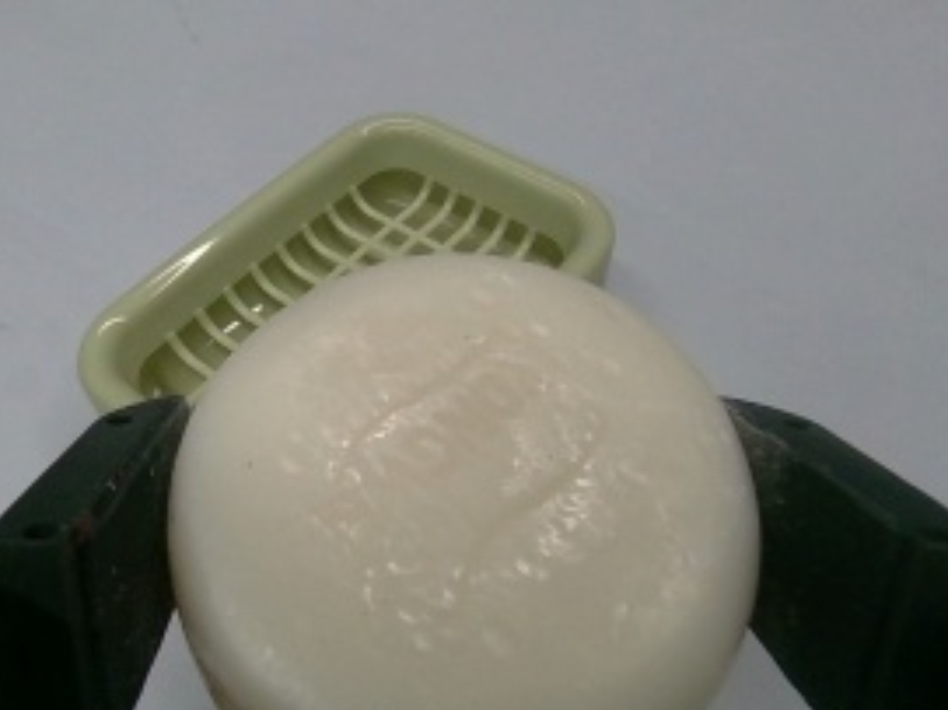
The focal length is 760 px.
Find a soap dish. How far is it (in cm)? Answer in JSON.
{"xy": [404, 190], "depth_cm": 22.1}
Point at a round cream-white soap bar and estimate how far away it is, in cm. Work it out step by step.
Location: (463, 540)
Endpoints: (173, 542), (757, 542)
Size in pixels = 757 - 173 = 584 px
True size: about 5.9 cm
Depth = focal length * true size / size in pixels = 760 * 5.9 / 584 = 7.7 cm
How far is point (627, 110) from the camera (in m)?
0.261
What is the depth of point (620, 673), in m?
0.068
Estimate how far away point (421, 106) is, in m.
0.270
